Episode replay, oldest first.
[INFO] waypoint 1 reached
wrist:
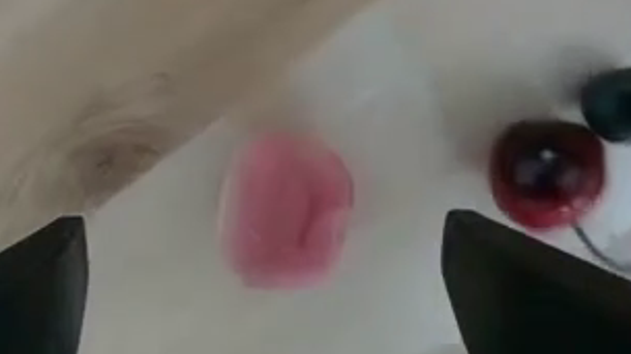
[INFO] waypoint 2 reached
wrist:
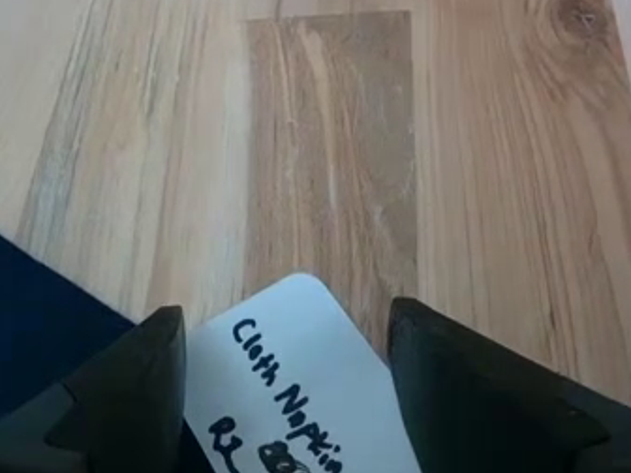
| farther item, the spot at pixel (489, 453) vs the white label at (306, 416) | the white label at (306, 416) |
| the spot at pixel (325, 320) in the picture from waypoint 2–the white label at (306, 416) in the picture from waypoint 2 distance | 2 cm |
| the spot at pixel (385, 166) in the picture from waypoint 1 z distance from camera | 16 cm |
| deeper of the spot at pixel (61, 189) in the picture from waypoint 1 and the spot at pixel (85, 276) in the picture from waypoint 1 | the spot at pixel (61, 189) in the picture from waypoint 1 |
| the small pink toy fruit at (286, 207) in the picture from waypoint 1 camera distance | 14 cm |
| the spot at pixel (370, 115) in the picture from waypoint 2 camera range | 14 cm |
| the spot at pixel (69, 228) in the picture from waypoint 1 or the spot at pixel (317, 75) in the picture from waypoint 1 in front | the spot at pixel (69, 228) in the picture from waypoint 1 |
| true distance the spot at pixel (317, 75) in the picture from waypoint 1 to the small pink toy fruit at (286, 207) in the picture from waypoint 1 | 3 cm |
